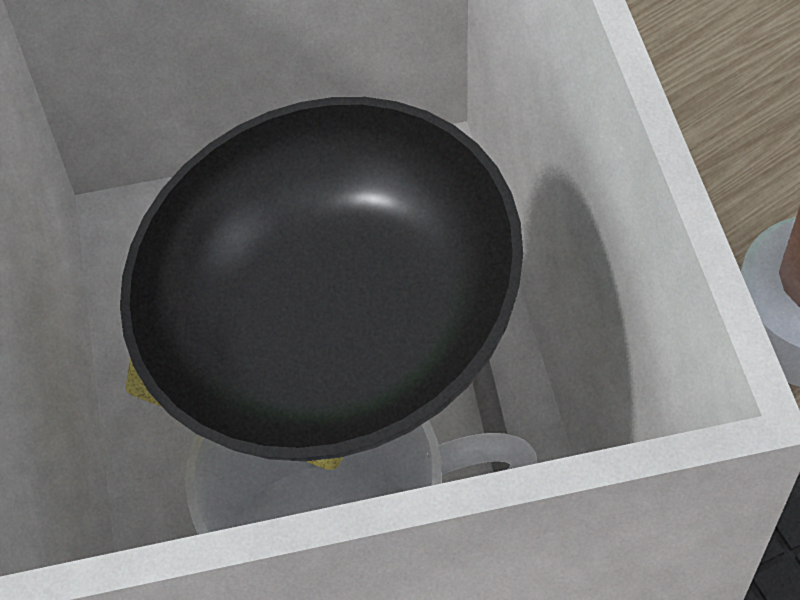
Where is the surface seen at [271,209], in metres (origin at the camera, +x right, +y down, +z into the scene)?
(-0.041, -0.029, 0.451)

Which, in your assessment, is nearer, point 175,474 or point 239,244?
point 239,244

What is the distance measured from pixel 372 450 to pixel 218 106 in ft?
0.569

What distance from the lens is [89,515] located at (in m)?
0.505

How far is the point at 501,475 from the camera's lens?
320mm

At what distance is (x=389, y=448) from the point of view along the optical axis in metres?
0.532

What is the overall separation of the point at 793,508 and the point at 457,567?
0.236 metres

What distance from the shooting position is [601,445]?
0.507 meters

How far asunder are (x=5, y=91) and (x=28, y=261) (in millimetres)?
67

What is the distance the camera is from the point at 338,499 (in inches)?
21.74

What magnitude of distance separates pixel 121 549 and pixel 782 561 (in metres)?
0.249

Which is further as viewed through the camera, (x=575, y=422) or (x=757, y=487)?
(x=575, y=422)

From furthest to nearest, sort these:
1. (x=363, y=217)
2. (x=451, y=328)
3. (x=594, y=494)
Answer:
(x=363, y=217) → (x=451, y=328) → (x=594, y=494)

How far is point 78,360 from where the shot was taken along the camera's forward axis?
554 mm

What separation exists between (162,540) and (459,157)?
213mm

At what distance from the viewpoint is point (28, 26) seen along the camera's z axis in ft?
1.828

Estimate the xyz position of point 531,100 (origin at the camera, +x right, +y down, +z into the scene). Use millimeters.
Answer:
(47, -71, 509)

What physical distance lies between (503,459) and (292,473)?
4.03 inches

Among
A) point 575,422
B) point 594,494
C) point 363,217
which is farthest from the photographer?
point 575,422

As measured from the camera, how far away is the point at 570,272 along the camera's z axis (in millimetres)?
501

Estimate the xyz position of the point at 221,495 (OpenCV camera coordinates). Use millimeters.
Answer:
(-65, 71, 520)

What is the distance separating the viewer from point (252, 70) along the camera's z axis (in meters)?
0.603

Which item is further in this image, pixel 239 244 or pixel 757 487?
pixel 239 244
